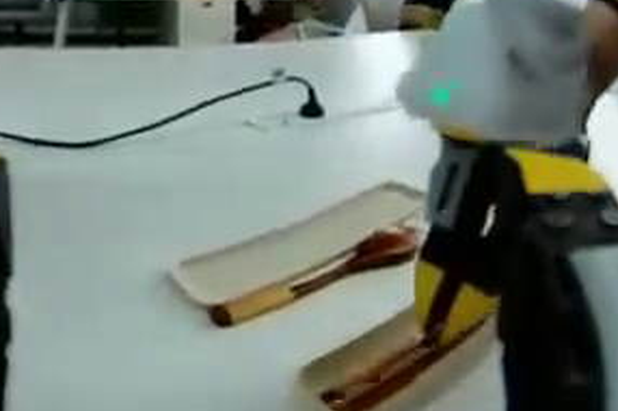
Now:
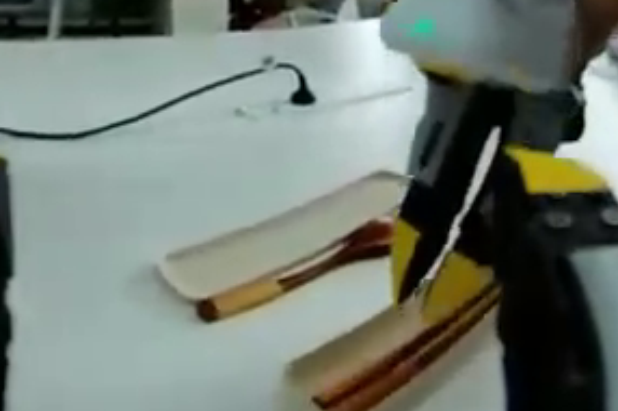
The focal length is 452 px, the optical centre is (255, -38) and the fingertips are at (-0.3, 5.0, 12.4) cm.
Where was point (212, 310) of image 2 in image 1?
[225, 315]
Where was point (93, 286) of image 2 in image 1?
[105, 290]
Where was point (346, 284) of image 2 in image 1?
[356, 292]
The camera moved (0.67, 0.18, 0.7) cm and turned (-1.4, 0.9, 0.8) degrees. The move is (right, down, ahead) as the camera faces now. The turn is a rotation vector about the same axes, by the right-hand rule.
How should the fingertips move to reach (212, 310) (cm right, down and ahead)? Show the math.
Same point in image 1: (225, 315)
Lens distortion: too large to triangulate
Depth by eye ≈ 21.4 cm
Right of the camera ≈ -2.6 cm
Down from the camera ≈ 21.1 cm
Offset = (right, down, depth) - fingertips = (-2.6, 21.1, 21.4) - (-0.3, 5.0, 12.4) = (-2.3, 16.1, 9.0) cm
Between the fingers? no
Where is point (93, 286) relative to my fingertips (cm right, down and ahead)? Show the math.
Same point in image 1: (105, 290)
Lens distortion: too large to triangulate
Depth by eye ≈ 22.8 cm
Right of the camera ≈ -10.7 cm
Down from the camera ≈ 21.4 cm
Offset = (right, down, depth) - fingertips = (-10.7, 21.4, 22.8) - (-0.3, 5.0, 12.4) = (-10.4, 16.4, 10.4) cm
Between the fingers? no
